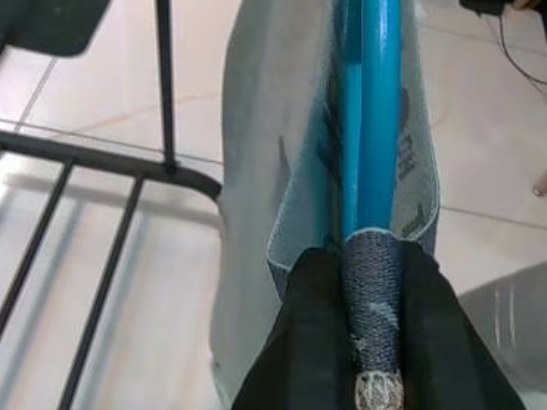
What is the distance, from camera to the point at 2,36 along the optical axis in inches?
44.75

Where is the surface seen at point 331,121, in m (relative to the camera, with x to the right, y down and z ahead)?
(0.013, -0.018, 0.131)

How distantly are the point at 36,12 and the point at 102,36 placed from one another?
128 millimetres

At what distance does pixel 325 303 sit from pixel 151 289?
0.898 metres

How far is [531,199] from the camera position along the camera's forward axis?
118.8cm

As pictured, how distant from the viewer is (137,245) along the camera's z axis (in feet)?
3.184

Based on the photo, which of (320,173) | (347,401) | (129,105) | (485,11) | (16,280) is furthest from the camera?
(485,11)

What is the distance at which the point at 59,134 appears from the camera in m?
1.048

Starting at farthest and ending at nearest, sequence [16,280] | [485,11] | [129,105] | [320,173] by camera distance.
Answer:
[485,11]
[129,105]
[16,280]
[320,173]

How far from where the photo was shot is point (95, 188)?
39.23 inches

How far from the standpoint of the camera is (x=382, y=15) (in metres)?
0.101

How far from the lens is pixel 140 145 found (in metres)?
1.072

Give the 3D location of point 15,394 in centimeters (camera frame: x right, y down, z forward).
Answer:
(-34.0, 25.0, 81.4)

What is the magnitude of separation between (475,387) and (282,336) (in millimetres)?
24

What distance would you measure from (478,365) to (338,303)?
0.021 meters

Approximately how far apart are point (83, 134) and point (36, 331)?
357mm

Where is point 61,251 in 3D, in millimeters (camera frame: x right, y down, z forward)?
(-322, 70, 930)

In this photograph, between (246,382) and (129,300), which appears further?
(129,300)

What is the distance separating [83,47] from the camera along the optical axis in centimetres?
117.4

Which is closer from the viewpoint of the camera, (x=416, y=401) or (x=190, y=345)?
(x=416, y=401)

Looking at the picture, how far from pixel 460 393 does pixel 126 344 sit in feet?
2.910

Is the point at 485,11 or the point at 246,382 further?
the point at 485,11

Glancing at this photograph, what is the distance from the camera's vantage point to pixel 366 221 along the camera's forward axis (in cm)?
9.4
